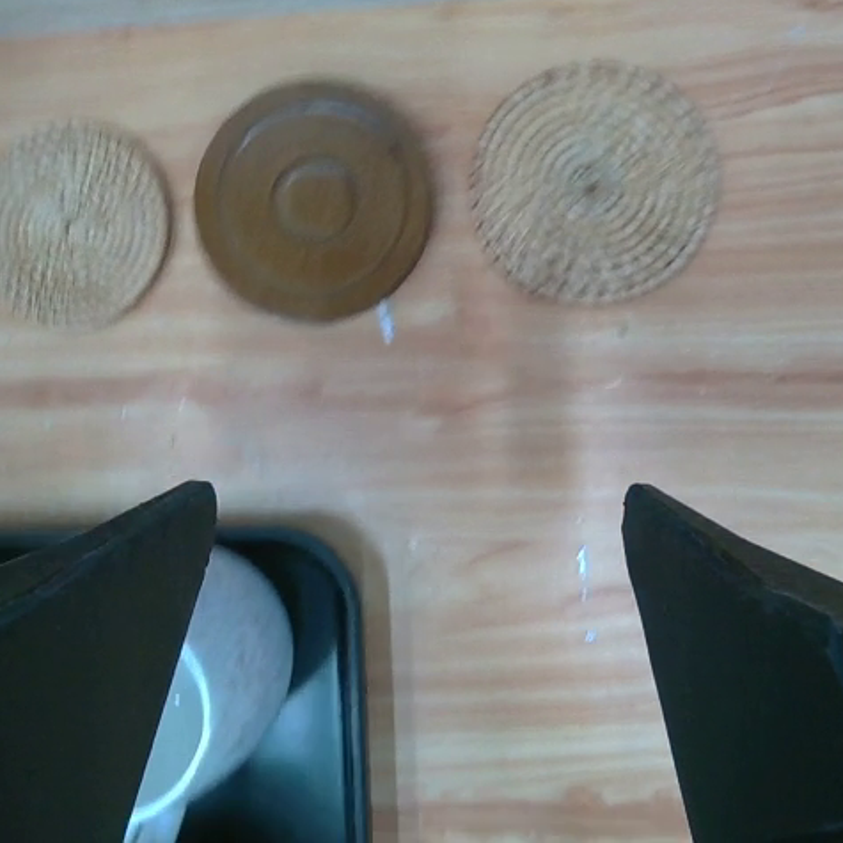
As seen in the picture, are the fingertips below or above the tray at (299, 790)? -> above
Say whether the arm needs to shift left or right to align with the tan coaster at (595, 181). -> right
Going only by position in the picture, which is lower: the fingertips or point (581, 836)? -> point (581, 836)
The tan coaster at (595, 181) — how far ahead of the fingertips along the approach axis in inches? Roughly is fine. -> approx. 7 inches
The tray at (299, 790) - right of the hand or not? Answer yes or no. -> no
